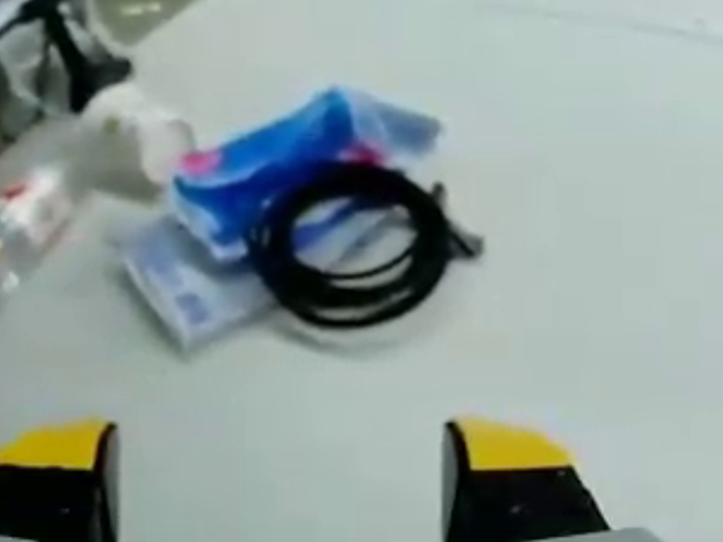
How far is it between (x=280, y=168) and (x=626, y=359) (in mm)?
223

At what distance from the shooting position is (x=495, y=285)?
263 mm

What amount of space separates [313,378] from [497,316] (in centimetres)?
9.6

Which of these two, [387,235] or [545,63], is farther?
[545,63]

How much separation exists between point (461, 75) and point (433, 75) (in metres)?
0.025

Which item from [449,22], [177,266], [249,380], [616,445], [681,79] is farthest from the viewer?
[449,22]

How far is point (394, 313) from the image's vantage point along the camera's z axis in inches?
9.61

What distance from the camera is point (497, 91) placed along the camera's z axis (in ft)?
1.227

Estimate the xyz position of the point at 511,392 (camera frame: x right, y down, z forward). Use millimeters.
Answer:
(70, 57, 223)

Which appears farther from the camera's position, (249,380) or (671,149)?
(671,149)

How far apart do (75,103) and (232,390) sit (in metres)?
0.425

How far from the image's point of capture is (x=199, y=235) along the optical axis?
0.282 m

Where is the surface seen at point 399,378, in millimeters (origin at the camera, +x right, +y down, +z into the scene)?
(19, 51, 238)

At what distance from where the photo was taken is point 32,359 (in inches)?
10.71

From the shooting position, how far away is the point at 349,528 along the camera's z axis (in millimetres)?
194

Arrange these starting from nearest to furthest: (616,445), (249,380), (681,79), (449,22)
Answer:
(616,445)
(249,380)
(681,79)
(449,22)

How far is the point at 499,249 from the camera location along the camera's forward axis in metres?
0.277

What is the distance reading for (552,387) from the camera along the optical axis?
220mm

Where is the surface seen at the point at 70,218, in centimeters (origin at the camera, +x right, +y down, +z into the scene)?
(-23.4, -3.8, 35.9)

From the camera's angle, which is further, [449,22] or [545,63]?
[449,22]

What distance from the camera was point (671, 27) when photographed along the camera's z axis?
1.315 ft

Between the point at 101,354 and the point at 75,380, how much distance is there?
2.3 centimetres

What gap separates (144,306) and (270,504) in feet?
0.496
